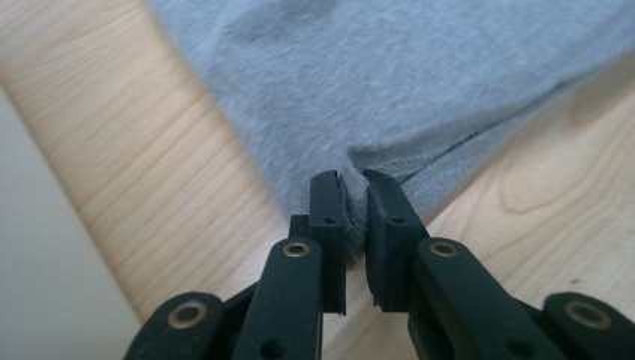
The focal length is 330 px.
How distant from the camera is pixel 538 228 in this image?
0.11m

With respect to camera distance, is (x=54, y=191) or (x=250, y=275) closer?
(x=250, y=275)

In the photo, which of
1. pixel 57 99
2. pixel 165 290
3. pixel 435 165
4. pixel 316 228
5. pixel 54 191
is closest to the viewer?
pixel 316 228

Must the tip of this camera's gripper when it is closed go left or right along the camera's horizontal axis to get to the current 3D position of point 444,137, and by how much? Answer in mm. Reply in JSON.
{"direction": "right", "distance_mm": 32}

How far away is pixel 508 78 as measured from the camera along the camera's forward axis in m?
0.11

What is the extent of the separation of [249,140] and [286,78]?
0.102ft

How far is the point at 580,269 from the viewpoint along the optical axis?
10.5 centimetres

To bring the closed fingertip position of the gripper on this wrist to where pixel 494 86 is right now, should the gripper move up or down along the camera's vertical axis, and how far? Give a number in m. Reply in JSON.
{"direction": "up", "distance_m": 0.039}

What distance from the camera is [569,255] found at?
10.6 centimetres

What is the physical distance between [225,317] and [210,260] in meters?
0.07

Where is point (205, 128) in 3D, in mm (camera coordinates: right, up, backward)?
(-52, 24, -151)

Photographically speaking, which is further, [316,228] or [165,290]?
[165,290]

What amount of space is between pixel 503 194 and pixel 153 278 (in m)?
0.14

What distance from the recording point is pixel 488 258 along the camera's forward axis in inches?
4.35

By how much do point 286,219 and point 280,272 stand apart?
5.4 centimetres

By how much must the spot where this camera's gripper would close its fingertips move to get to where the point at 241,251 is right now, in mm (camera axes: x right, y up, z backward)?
(-40, -21, -14)

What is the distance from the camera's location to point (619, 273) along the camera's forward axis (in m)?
0.10

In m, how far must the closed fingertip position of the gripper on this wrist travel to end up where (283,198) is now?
0.02

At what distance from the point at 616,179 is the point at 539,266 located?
1.64 inches

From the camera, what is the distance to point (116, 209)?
0.14 m

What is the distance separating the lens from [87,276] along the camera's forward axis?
0.13 metres

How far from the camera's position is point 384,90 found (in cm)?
12.6

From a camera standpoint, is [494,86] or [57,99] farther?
[57,99]

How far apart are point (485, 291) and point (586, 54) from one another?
10.8 cm

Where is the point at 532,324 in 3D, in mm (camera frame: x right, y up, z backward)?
(33, -22, -49)

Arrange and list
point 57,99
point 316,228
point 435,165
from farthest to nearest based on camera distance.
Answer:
1. point 57,99
2. point 435,165
3. point 316,228

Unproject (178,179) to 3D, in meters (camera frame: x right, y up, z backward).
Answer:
(-0.062, 0.000, -0.144)
